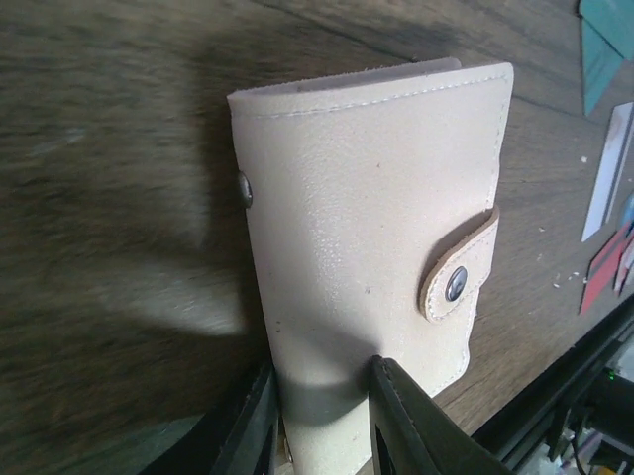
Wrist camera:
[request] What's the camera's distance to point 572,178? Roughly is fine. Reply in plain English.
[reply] Roughly 21cm.
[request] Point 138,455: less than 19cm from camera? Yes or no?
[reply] yes
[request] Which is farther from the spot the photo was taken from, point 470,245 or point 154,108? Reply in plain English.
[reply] My answer is point 470,245.
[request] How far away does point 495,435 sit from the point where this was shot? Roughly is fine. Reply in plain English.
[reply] Close to 28cm.
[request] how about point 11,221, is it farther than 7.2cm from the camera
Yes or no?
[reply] no
